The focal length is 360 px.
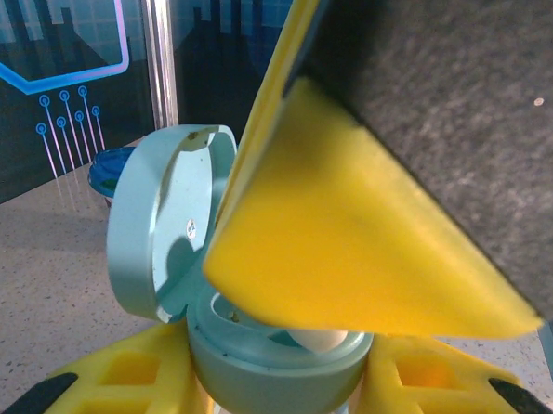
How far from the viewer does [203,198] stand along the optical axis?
100 millimetres

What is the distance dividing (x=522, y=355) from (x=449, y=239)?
408 millimetres

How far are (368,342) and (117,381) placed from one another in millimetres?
46

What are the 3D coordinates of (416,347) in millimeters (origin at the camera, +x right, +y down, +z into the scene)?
(27, 27, 70)

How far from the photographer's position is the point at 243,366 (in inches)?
2.38

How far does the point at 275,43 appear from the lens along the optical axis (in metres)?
0.66

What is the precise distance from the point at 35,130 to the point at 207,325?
2.037ft

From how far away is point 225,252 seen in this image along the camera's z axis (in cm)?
4.4

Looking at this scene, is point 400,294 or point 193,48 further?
point 193,48

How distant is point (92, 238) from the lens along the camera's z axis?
467 millimetres

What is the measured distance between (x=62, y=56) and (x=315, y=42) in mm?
674

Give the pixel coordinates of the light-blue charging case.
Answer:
(270, 374)

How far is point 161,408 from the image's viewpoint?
5.3 centimetres

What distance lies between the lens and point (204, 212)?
10.1 centimetres

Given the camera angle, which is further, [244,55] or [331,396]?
[244,55]

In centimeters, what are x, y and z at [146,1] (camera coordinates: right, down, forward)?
(-24.5, -38.8, 67.3)

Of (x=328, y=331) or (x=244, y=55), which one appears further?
(x=244, y=55)

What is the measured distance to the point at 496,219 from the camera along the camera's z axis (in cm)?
3.1
